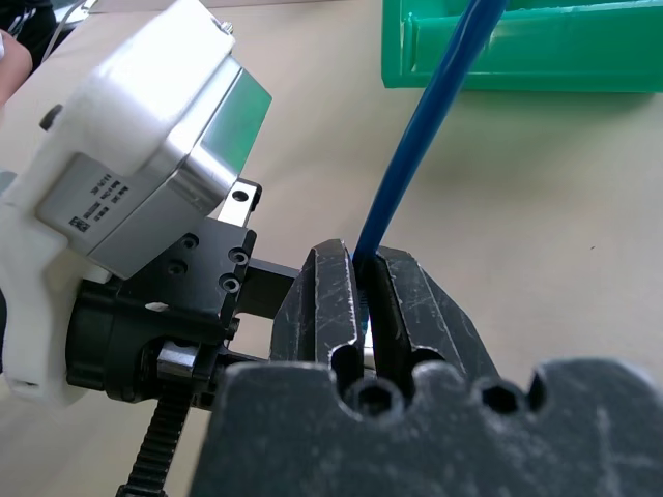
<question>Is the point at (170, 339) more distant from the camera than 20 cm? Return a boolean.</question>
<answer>False</answer>
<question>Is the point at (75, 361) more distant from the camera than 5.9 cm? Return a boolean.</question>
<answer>True</answer>
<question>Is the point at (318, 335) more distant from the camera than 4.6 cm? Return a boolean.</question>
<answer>True</answer>
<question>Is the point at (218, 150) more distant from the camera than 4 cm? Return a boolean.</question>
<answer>True</answer>
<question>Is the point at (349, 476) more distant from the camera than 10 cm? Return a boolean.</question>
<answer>False</answer>
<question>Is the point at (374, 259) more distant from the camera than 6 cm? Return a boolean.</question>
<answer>True</answer>
